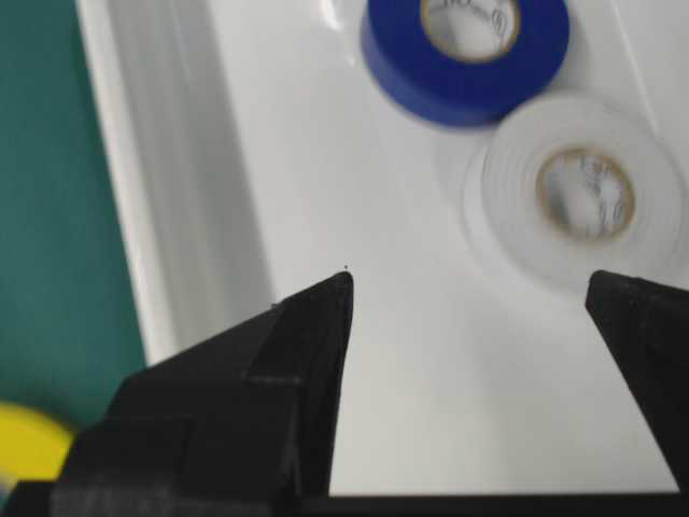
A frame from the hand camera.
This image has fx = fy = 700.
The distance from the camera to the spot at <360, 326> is 24.5 cm.
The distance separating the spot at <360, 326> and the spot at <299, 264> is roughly 3.0 cm.
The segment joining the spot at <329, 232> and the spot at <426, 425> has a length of 7.6 cm.
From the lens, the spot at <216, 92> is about 25.5 cm away.
